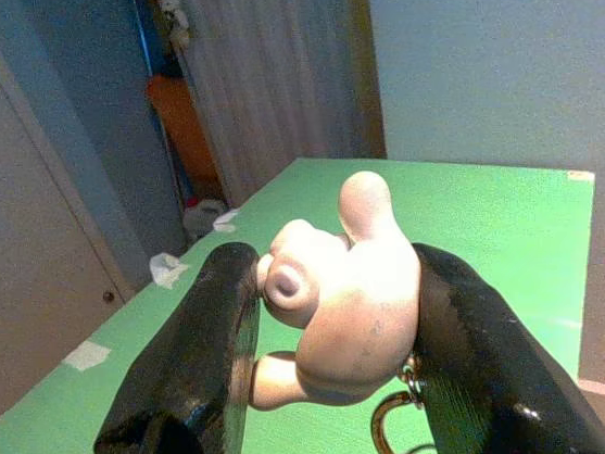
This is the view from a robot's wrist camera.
Distance (the pale figurine keychain at (338, 290), the point at (603, 83)) - 24 inches
closer to camera (the pale figurine keychain at (338, 290) vs the point at (564, 115)) - the pale figurine keychain at (338, 290)
depth of the point at (385, 239) - 3 inches
depth at the point at (603, 83) - 21 inches
